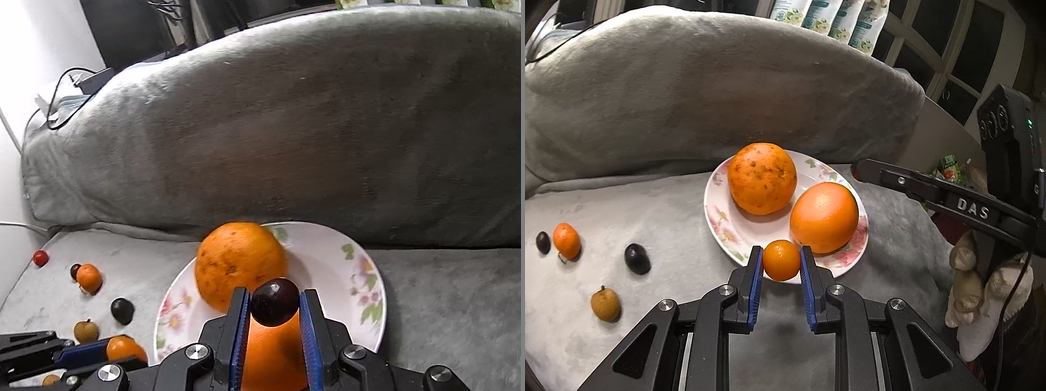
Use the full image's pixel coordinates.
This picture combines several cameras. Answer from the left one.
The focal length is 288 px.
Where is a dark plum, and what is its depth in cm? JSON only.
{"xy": [274, 301], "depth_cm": 11.8}
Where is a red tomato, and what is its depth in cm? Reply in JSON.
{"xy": [40, 257], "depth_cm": 40.8}
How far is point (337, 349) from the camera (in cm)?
8.2
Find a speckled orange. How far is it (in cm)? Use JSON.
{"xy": [234, 267], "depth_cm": 19.8}
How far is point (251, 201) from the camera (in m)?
0.265
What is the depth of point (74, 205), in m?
0.430
